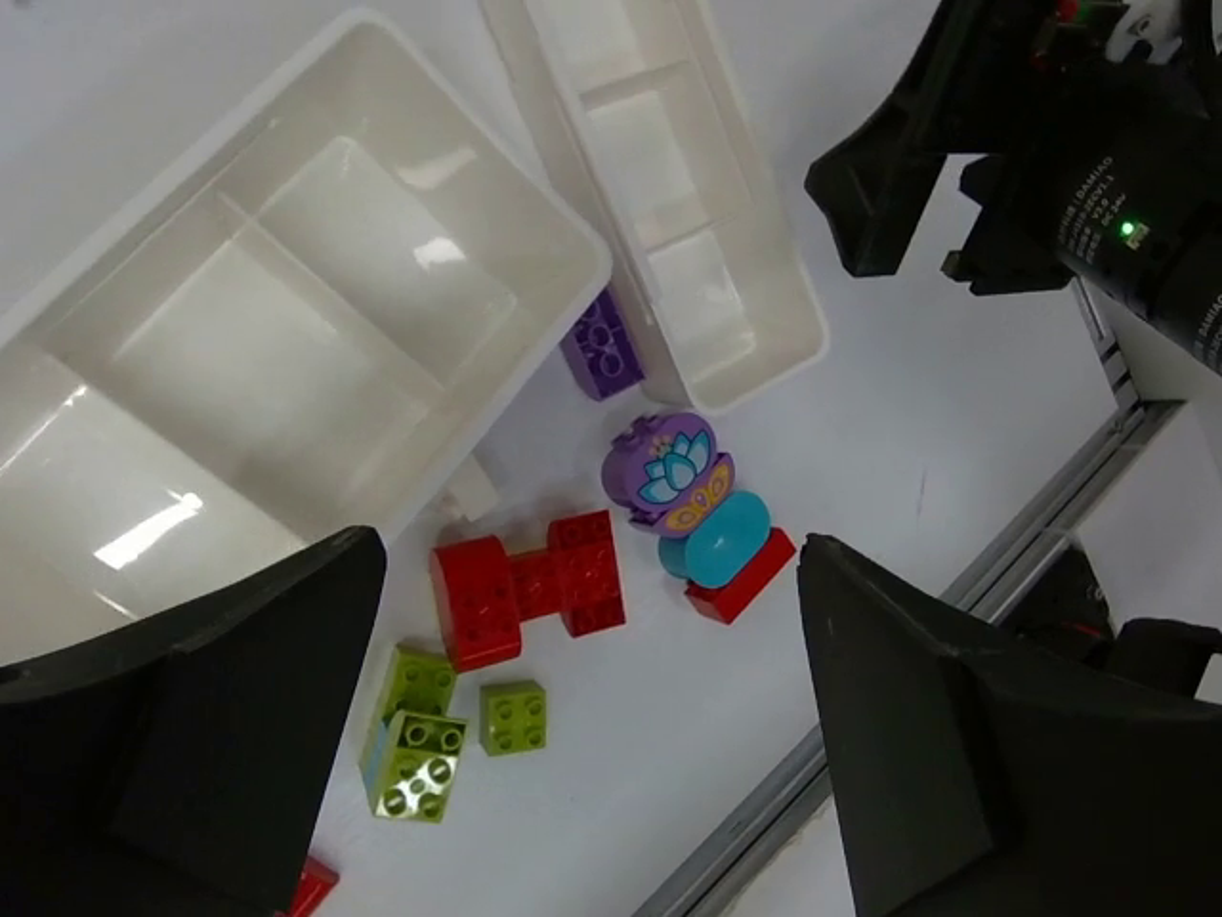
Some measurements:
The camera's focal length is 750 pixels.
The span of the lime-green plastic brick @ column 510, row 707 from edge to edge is 34 millimeters.
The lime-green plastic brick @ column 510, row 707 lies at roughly 388 millimeters from the camera.
